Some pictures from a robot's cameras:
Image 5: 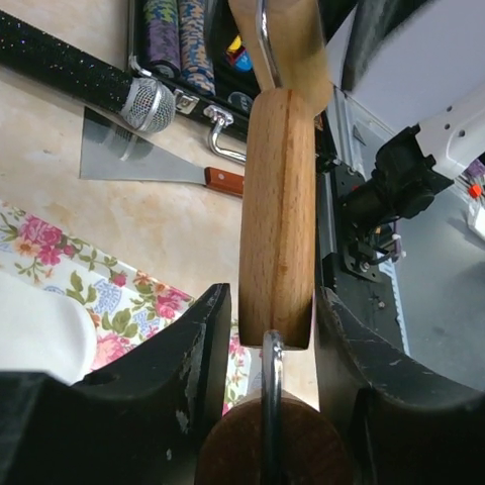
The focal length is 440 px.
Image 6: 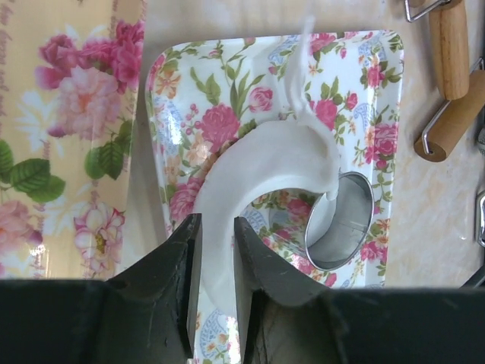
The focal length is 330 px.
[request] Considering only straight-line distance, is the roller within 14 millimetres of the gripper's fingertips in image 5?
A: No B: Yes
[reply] A: No
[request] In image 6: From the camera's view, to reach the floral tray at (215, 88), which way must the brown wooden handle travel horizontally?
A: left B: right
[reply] A: left
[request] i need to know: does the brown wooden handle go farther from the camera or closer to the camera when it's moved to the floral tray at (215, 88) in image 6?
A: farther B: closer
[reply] B: closer
